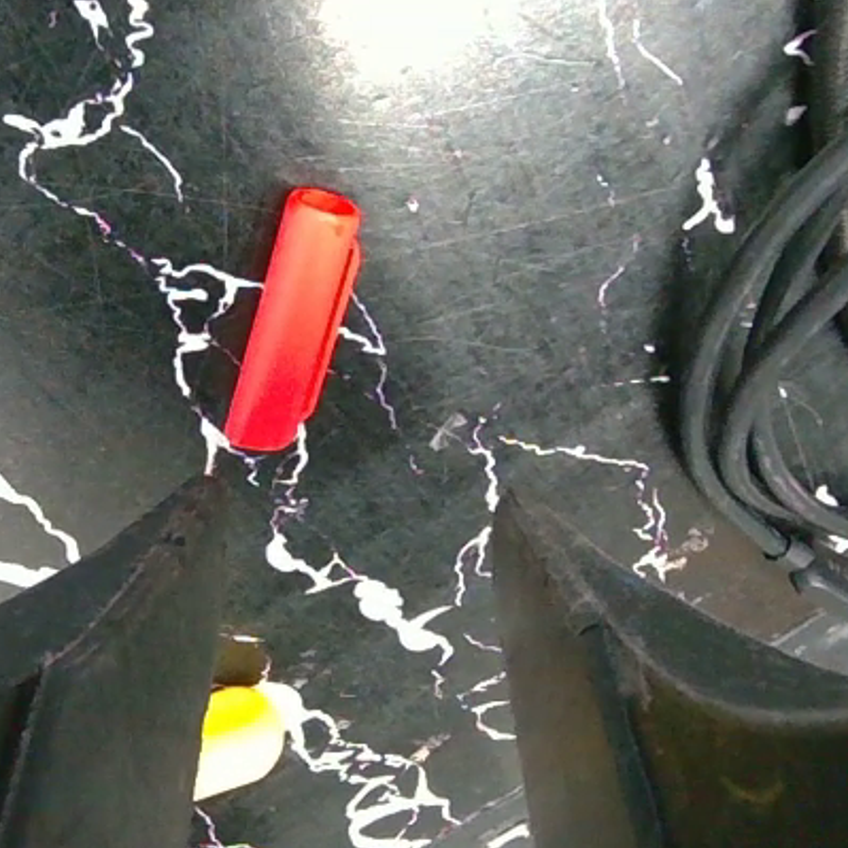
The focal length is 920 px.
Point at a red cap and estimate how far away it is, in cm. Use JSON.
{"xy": [315, 262], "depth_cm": 13.6}
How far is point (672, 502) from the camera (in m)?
0.199
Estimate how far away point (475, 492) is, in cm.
18.3
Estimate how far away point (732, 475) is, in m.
0.183
